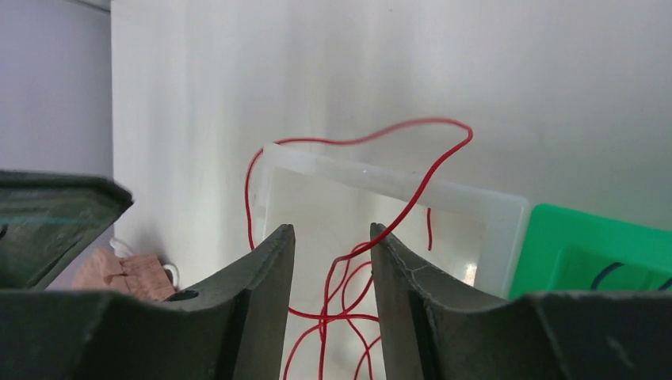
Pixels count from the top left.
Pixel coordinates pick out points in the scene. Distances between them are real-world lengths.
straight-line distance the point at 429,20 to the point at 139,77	39.5 cm
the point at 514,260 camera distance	10.4 cm
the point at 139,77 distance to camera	44.0 cm
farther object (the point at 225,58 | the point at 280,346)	the point at 225,58
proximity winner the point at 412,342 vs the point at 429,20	the point at 412,342
